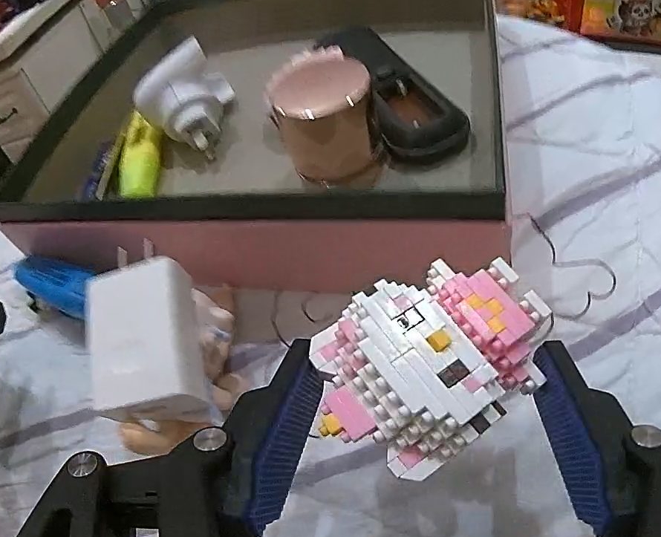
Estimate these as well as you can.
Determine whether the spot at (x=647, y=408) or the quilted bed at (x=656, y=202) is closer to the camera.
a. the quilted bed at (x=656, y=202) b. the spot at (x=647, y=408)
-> b.
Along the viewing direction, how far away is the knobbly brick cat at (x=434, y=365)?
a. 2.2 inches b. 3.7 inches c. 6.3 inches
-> b.
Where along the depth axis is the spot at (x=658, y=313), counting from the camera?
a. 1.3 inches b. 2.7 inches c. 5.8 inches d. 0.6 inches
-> c.
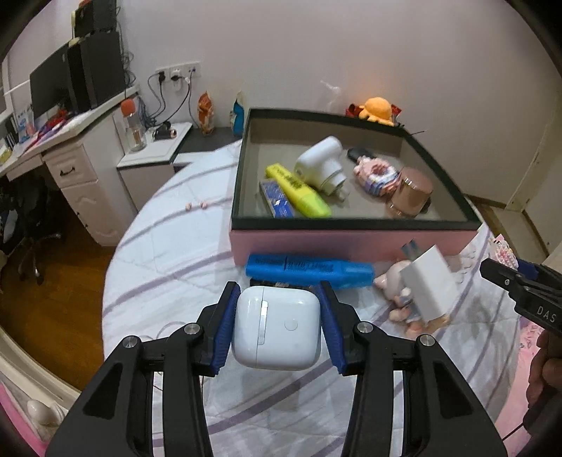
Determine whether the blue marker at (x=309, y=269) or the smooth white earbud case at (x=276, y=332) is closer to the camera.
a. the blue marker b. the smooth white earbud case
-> b.
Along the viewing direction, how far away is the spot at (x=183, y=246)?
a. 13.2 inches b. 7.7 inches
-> b.
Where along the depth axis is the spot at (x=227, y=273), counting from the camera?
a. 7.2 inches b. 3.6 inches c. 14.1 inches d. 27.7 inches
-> a.
